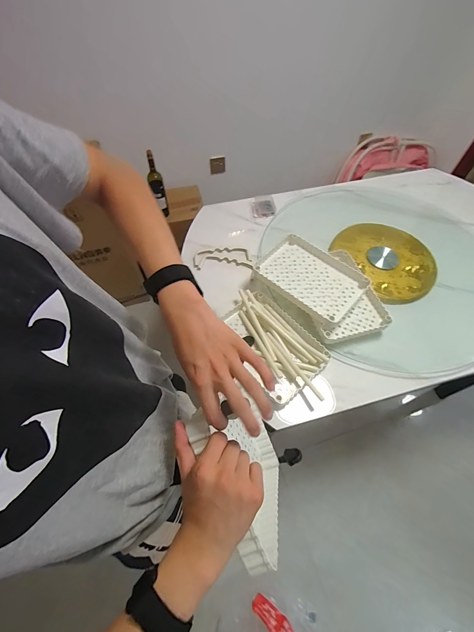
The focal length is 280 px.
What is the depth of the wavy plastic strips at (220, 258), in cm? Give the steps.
Edges: (192, 260), (252, 260)
Physical size ≈ 19.8 cm
Size in the image = 252 - 192 = 60 px
Depth = focal length * physical size / size in the image = 280 * 19.8 / 60 = 92.4 cm
